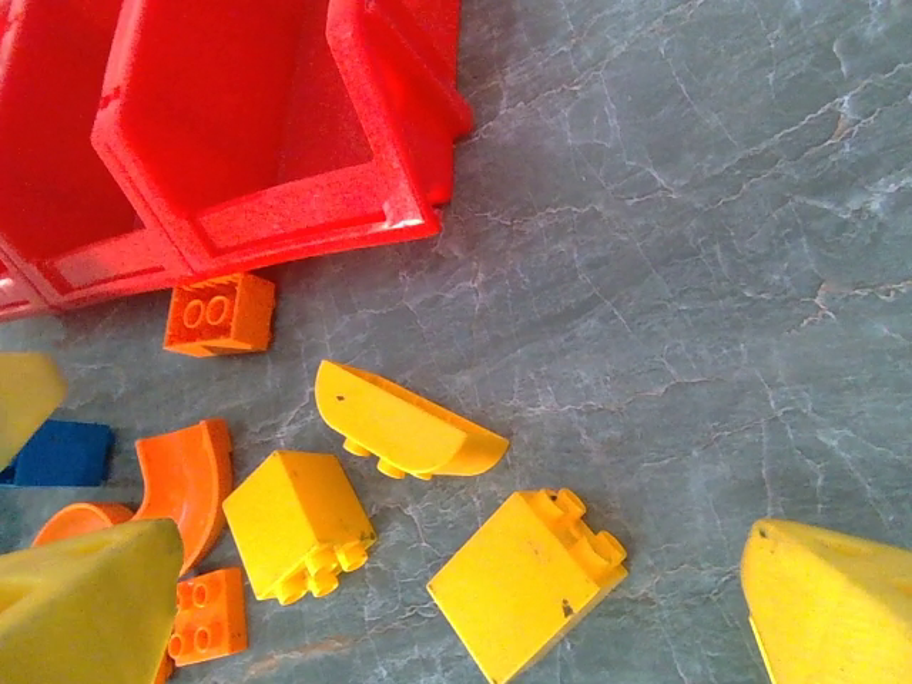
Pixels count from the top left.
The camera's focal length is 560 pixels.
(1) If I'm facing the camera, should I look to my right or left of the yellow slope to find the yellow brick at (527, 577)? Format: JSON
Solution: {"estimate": "left"}
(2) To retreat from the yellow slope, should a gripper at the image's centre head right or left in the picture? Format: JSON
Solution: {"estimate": "right"}
